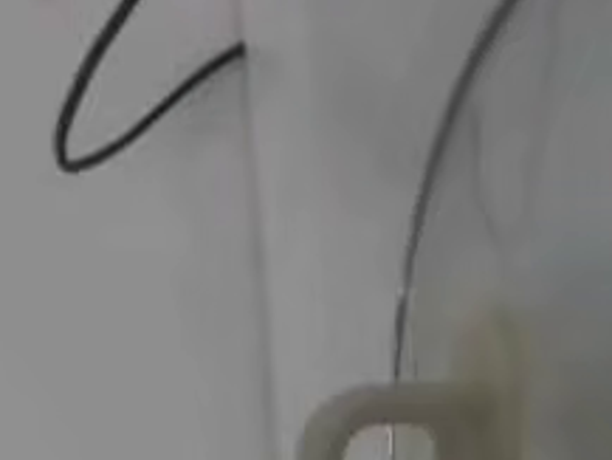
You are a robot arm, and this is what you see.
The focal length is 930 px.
Q: What's the depth of the surface at [66, 213] in this frame in centimetres? Answer in a sentence.
A: The surface at [66, 213] sits 54.1cm from the camera.
Q: What's the distance to the surface at [46, 337] from the camera position in centimetres? Answer in a sentence.
A: Along the camera's viewing axis, the surface at [46, 337] is 52.9cm out.
Q: So how far away from us is the surface at [83, 424] in this picture in centimetres? Answer in a sentence.
A: The image puts the surface at [83, 424] at a depth of 52.8cm.
Q: Quick one: depth of the surface at [280, 215] in centimetres? Answer in a sentence.
A: In camera coordinates, the surface at [280, 215] has a depth of 50.9cm.
Q: I want to know how far the surface at [40, 438] is from the camera. [centimetres] Answer in a sentence.
A: The z-distance from the camera to the surface at [40, 438] is 52.1cm.
Q: Are the camera and the surface at [100, 230] more than 100cm apart?
A: No.
Q: Taking 22cm as the threshold, is the surface at [274, 280] beyond it from the camera?
A: Yes.
